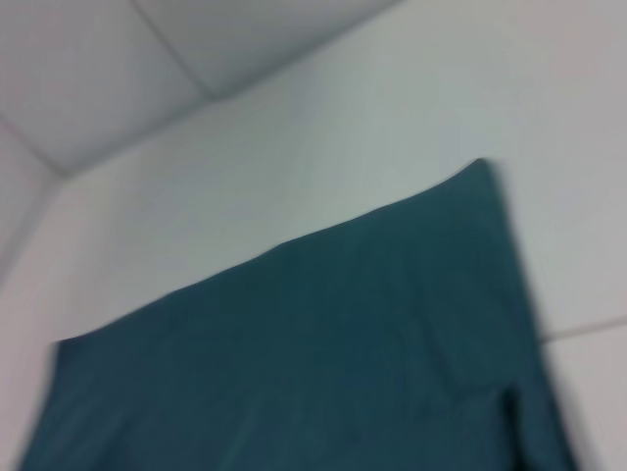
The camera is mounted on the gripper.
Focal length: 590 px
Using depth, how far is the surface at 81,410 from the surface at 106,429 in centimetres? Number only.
5.6
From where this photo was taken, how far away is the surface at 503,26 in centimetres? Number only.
61.8
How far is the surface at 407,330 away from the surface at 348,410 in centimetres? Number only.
6.8
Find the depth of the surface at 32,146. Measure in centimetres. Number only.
106.6
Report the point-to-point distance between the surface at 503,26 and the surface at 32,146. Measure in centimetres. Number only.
83.2
